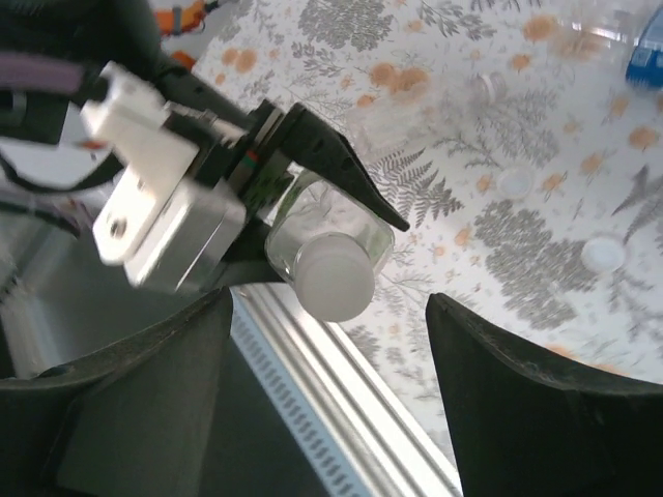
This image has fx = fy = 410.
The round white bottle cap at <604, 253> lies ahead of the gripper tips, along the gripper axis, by 14.4cm.
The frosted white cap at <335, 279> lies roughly 1.3cm from the fingertips.
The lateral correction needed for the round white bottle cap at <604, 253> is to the right.
